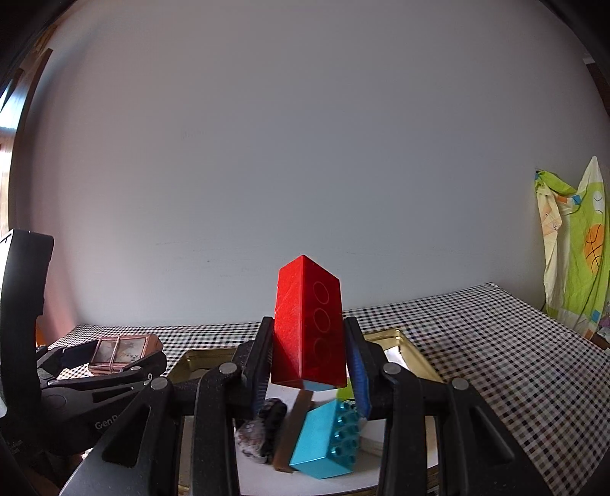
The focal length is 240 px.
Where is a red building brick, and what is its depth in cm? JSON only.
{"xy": [309, 324], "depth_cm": 10.0}
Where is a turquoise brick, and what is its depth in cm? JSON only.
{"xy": [324, 439], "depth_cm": 13.2}
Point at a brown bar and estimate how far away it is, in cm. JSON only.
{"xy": [294, 431], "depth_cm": 16.6}
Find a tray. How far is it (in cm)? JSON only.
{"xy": [408, 345], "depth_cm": 23.8}
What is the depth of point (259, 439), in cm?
14.9
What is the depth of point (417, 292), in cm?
45.7
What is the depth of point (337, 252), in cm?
43.1
